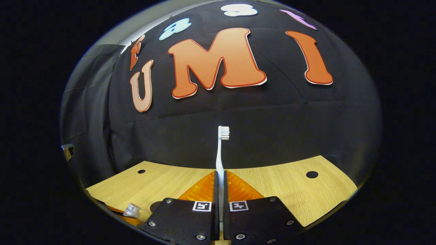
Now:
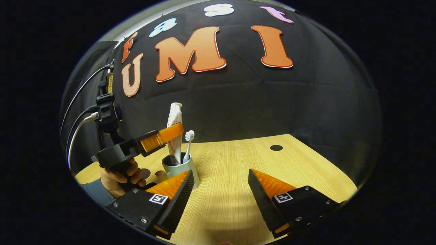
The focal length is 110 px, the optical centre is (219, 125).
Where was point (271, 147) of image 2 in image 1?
[307, 175]
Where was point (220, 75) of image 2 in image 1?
[256, 93]
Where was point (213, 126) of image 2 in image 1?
[246, 153]
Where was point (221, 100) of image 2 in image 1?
[259, 125]
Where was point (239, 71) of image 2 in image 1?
[281, 89]
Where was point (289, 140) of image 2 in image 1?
[322, 164]
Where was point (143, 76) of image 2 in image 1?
[155, 88]
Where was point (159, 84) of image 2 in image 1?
[177, 101]
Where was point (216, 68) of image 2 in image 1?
[254, 85]
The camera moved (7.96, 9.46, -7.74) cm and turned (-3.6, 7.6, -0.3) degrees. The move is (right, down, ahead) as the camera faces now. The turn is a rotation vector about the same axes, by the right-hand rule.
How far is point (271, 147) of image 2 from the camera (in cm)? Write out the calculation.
Same point in image 1: (307, 175)
Lens distortion: too large to triangulate
Estimated depth ≈ 37.7 cm
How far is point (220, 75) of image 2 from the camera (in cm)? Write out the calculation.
Same point in image 1: (256, 93)
Lens distortion: too large to triangulate
Estimated depth ≈ 40.4 cm
